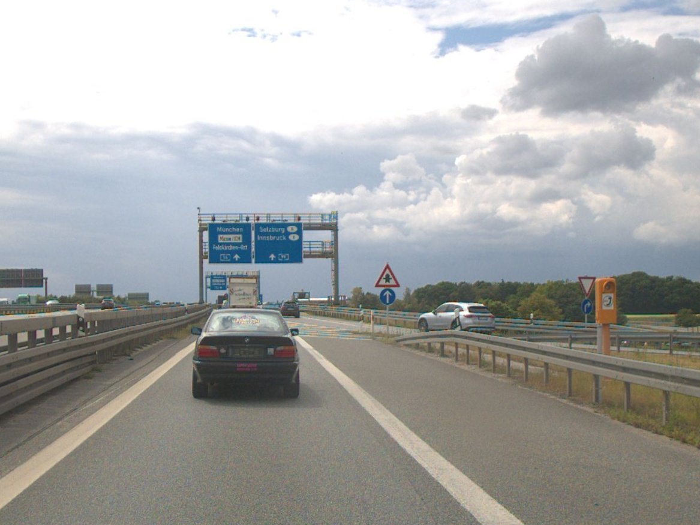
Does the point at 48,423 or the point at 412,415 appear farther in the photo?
the point at 412,415

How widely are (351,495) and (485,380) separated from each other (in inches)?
457

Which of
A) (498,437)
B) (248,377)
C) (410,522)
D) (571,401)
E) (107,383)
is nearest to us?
(410,522)

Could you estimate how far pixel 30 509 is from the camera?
698 cm

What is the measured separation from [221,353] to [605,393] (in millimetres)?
6318

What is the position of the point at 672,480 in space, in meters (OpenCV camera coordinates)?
(2.75, 1.78, 8.45)

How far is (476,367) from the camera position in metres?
23.0

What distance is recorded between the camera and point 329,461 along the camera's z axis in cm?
915

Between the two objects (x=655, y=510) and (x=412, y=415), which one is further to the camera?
(x=412, y=415)

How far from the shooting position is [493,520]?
6814 mm

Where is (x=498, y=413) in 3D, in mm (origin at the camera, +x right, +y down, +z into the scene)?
(2024, 1966, 13354)

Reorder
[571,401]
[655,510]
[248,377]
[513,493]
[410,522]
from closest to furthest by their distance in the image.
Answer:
[410,522], [655,510], [513,493], [248,377], [571,401]

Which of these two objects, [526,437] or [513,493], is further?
[526,437]

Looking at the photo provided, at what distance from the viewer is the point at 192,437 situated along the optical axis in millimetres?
10508

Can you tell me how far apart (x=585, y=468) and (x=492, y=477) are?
3.42ft

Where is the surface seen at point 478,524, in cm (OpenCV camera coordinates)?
(88, 171, 669)

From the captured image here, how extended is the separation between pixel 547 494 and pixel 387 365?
48.1ft

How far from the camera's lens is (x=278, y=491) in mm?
7656

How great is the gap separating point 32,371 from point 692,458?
8.25 meters

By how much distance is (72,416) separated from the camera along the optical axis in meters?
12.2

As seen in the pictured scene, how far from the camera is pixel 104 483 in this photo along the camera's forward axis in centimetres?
789

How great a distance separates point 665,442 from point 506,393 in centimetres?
545

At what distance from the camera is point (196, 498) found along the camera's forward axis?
7.28 meters
